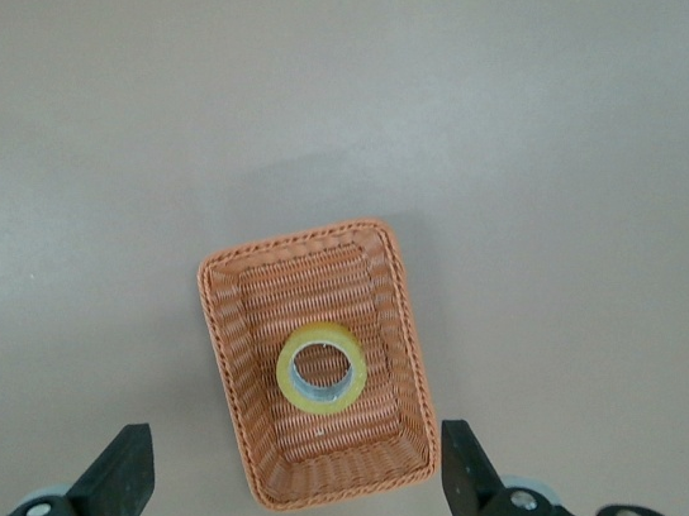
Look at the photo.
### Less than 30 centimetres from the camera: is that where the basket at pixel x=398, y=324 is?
No.

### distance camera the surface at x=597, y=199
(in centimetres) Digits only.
64.5

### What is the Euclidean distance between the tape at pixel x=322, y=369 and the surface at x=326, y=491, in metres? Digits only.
0.152

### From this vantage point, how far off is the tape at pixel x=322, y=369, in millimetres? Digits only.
664

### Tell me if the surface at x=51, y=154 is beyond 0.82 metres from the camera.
No.

